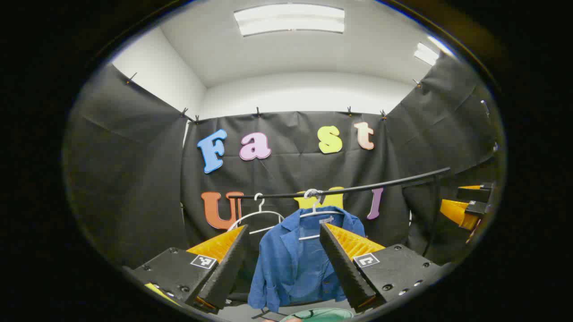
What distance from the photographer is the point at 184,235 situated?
0.66 meters

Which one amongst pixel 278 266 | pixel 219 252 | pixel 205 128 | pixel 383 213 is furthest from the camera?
pixel 205 128

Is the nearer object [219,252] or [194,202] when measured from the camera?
[219,252]

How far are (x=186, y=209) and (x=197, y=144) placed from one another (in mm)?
577

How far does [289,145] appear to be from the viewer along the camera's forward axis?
98.7 centimetres

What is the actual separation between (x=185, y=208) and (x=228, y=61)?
2466mm

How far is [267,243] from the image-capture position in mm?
370

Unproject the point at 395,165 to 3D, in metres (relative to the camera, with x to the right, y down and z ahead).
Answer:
(0.754, 0.014, 0.781)

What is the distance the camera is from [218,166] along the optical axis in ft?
3.01

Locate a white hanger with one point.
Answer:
(314,212)

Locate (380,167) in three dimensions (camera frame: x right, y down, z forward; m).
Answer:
(0.631, 0.034, 0.804)

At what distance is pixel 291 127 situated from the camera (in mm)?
1023

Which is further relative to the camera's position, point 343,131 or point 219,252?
point 343,131

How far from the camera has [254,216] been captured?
0.81m

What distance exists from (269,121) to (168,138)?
0.82m

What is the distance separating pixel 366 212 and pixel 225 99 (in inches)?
95.42

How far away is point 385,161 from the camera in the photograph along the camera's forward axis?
2.695 ft

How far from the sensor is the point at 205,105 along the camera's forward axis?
6.351 ft
